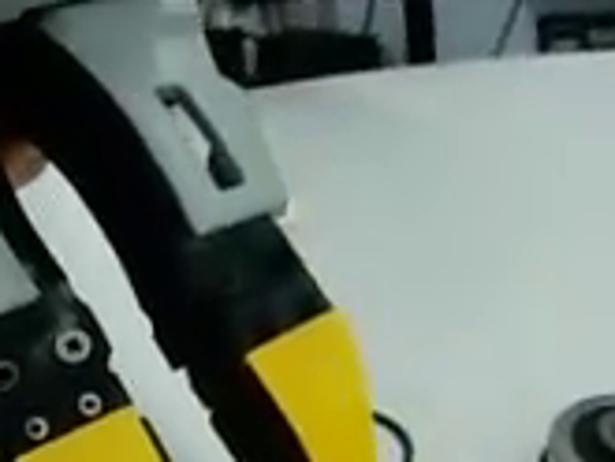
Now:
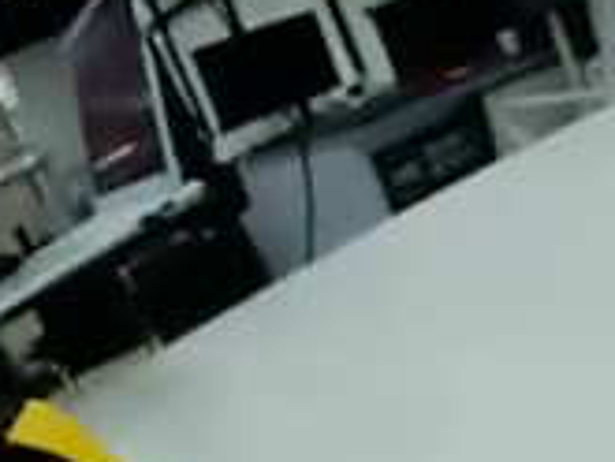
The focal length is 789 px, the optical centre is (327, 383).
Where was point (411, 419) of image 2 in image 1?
[608, 188]
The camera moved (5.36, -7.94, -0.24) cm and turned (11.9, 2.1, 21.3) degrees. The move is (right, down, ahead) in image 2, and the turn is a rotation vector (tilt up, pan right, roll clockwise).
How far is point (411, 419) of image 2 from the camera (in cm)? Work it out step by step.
In image 1: (608, 188)
Lens distortion: too large to triangulate
Estimated depth ≈ 39.0 cm
